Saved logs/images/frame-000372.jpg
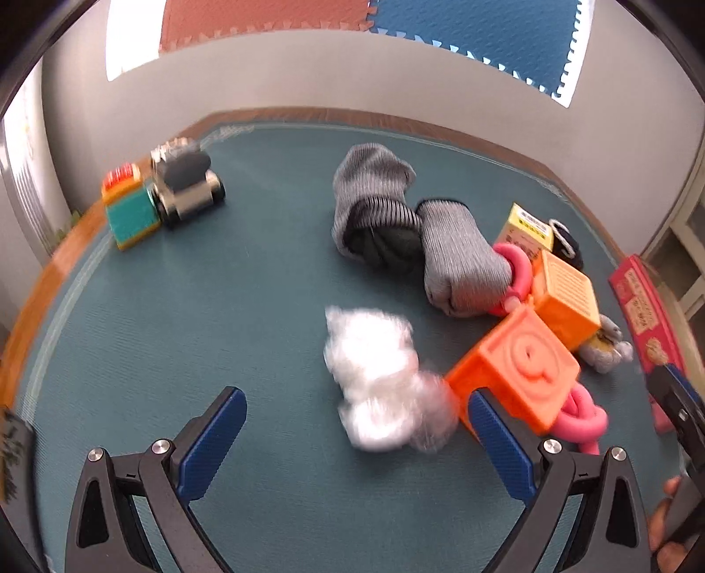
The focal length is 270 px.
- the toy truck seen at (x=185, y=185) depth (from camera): 18 centimeters
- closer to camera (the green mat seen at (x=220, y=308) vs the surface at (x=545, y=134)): The green mat seen at (x=220, y=308)
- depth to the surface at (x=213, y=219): 22 centimeters
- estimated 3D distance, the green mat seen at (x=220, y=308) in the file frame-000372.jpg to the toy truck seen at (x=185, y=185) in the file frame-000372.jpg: 12 centimeters
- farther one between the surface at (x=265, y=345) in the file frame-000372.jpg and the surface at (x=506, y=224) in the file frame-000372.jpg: The surface at (x=506, y=224) in the file frame-000372.jpg
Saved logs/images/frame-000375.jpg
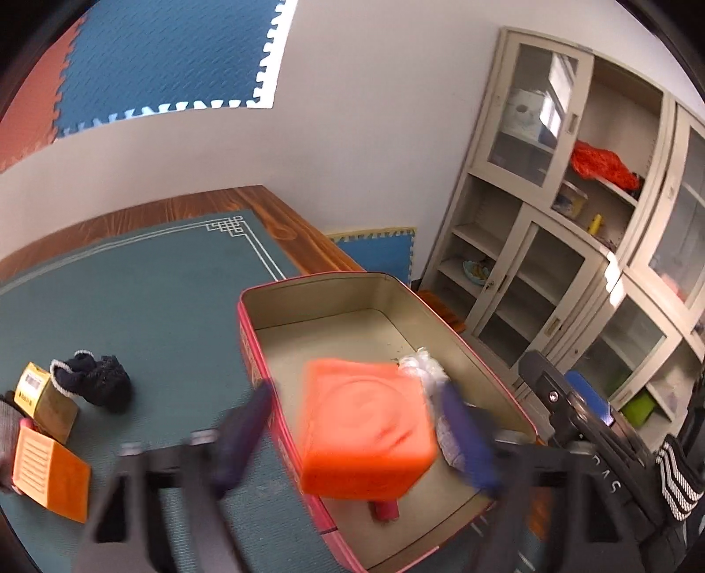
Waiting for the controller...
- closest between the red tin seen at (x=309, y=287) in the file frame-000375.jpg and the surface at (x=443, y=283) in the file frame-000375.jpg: The red tin seen at (x=309, y=287) in the file frame-000375.jpg
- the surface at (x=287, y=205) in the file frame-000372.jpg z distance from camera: 24 centimeters
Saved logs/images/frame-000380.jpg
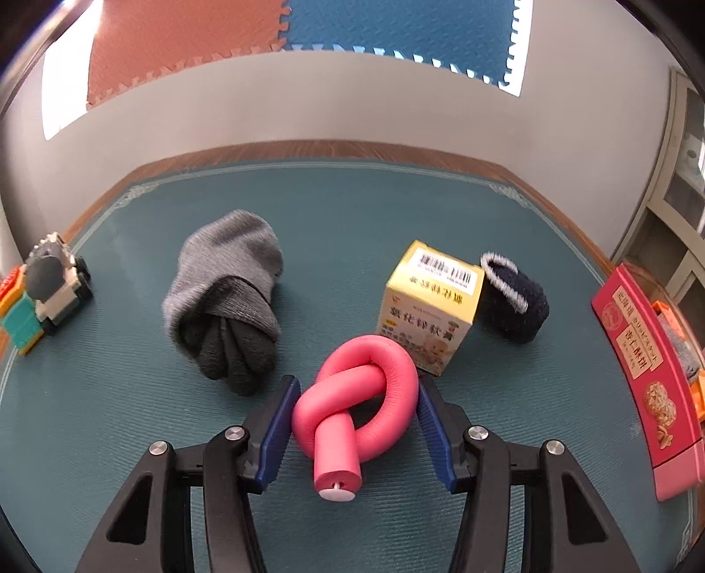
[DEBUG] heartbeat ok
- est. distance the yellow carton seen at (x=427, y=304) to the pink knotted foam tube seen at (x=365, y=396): 5 centimeters
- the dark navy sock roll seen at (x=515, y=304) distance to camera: 13 centimeters
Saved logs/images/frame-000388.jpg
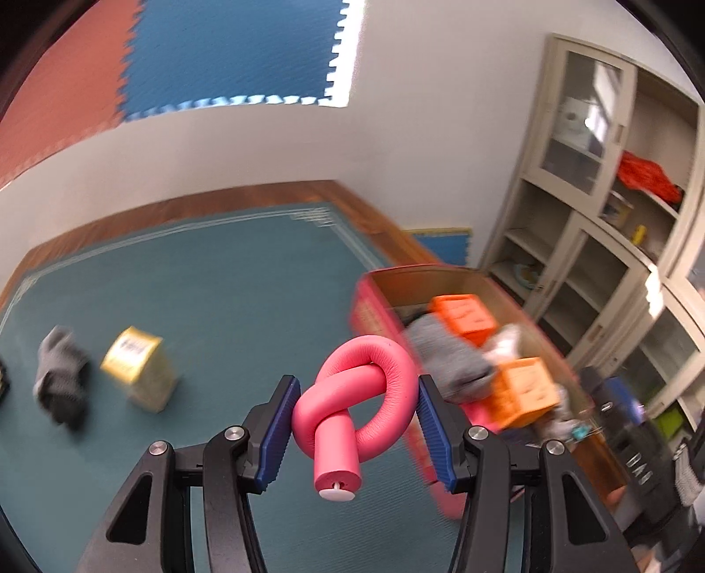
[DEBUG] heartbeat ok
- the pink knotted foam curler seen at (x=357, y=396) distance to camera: 11 centimeters
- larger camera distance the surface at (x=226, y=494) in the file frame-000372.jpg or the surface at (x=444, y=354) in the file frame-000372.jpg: The surface at (x=444, y=354) in the file frame-000372.jpg
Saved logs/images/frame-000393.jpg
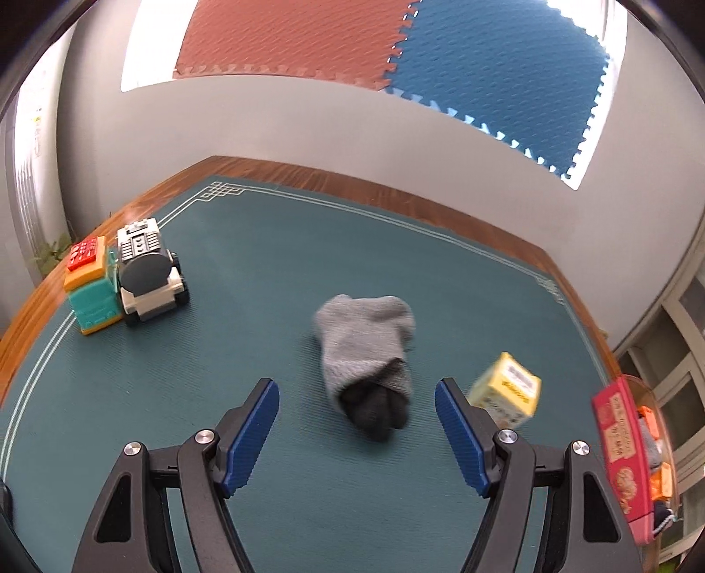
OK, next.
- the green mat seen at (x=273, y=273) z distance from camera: 28 centimeters
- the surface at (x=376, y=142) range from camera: 54 centimeters
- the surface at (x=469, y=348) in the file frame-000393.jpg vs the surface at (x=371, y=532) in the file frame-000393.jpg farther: The surface at (x=469, y=348) in the file frame-000393.jpg
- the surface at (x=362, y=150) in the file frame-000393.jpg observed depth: 56 centimeters
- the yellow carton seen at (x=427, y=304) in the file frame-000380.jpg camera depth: 12 centimeters
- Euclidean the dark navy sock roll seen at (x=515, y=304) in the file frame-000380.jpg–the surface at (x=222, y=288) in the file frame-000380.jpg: 15 centimeters
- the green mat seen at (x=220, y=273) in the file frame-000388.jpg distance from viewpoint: 33 centimeters
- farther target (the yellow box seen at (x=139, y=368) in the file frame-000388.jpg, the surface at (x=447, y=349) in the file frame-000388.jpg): The surface at (x=447, y=349) in the file frame-000388.jpg
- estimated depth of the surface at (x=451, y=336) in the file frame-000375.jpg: 25 centimeters
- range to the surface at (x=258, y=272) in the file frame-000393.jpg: 27 centimeters
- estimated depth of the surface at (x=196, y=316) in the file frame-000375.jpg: 27 centimeters
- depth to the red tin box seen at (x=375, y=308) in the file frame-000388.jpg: 25 centimeters
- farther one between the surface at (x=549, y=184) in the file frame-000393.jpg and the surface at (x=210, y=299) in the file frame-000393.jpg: The surface at (x=549, y=184) in the file frame-000393.jpg
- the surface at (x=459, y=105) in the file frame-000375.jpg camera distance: 84 centimeters
